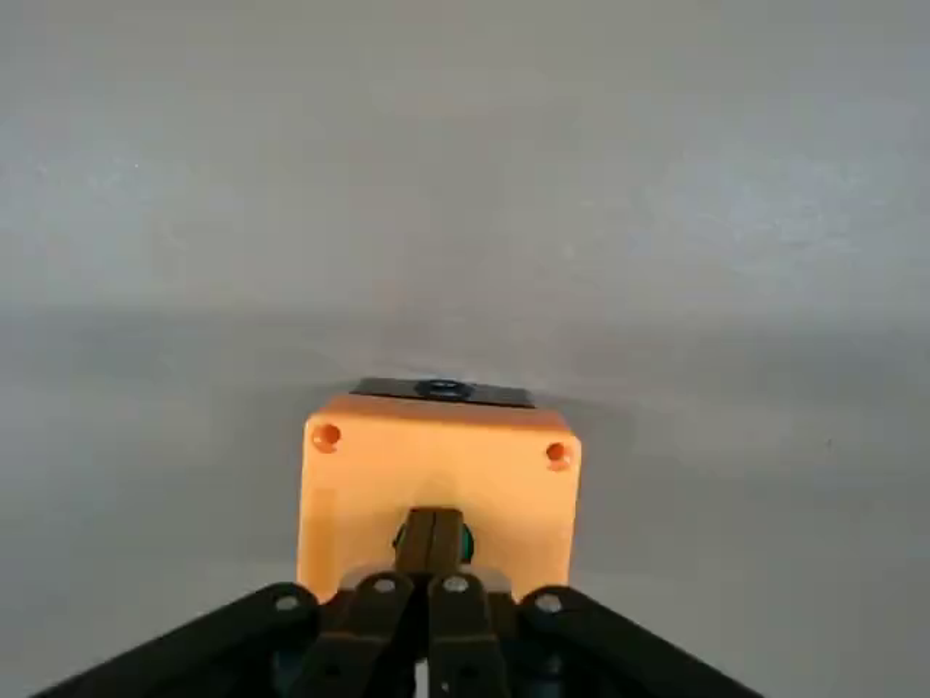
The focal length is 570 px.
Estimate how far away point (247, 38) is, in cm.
21.2
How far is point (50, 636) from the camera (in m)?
0.242
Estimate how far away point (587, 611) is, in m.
0.100
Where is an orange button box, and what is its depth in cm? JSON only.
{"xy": [436, 471], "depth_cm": 16.1}
